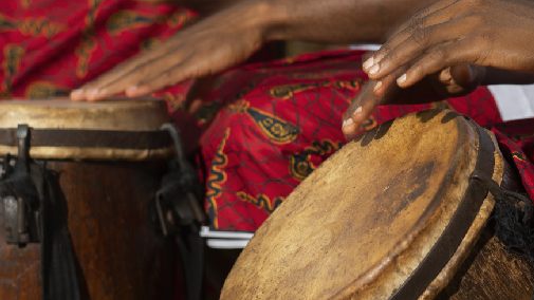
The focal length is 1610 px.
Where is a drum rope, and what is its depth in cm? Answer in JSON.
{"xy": [518, 223], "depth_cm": 121.0}
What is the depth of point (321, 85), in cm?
163.2
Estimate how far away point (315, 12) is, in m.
1.648
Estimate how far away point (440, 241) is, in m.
1.194
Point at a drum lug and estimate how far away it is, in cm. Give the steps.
Position in the image: (179, 192)
Endpoints: (176, 128), (178, 231)
Apparent size = sqrt((178 - 176)^2 + (231 - 128)^2) = 103 px
Real size: about 10.3 cm
Depth = focal length * real size / apparent size = 1610 * 10.3 / 103 = 161.0 cm
